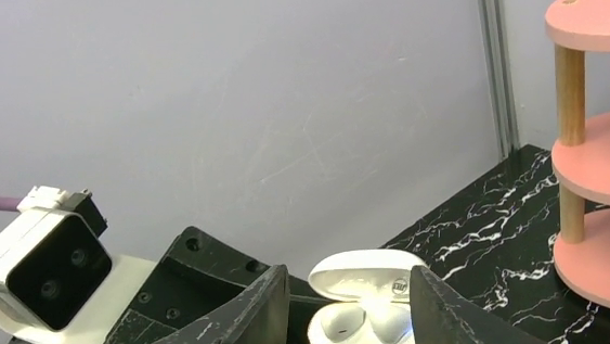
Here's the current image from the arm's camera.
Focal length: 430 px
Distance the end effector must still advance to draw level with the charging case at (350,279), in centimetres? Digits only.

1.0

